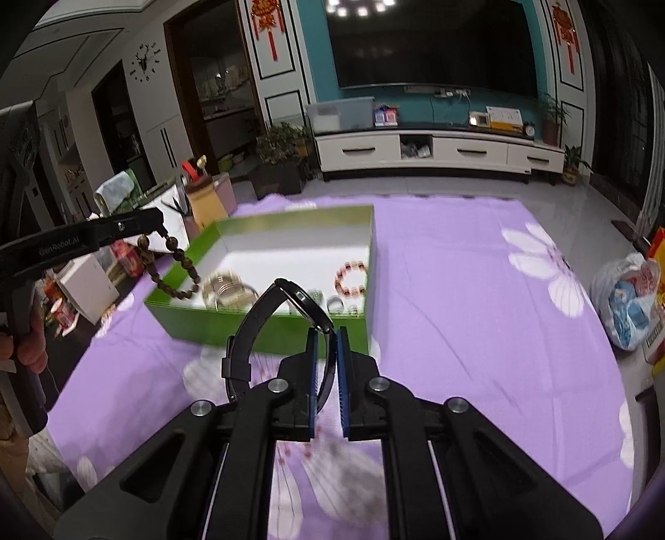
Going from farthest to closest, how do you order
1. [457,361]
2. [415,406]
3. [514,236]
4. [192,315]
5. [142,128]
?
[142,128], [514,236], [192,315], [457,361], [415,406]

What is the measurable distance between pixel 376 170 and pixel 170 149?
2272 millimetres

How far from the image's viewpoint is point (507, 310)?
0.251 m

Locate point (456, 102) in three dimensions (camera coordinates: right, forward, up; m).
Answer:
(1.006, 1.508, 1.318)

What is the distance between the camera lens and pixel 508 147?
1.366 meters

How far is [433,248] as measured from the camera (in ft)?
1.204

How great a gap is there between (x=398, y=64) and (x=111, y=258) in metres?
2.057

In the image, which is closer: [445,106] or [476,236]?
[476,236]

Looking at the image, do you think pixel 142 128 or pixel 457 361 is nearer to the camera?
pixel 457 361

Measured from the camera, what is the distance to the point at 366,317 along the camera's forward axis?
215mm

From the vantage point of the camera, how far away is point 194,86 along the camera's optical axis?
1944mm

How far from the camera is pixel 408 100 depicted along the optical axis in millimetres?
1617

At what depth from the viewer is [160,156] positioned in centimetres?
231.5

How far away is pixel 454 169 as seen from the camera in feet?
5.339

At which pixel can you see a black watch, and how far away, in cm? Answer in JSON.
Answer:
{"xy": [287, 320], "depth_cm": 21.3}

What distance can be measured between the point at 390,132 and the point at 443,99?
61.4cm

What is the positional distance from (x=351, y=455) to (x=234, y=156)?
3.714 m

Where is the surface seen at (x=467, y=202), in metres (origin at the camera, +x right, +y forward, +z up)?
(0.289, 0.467, 0.141)
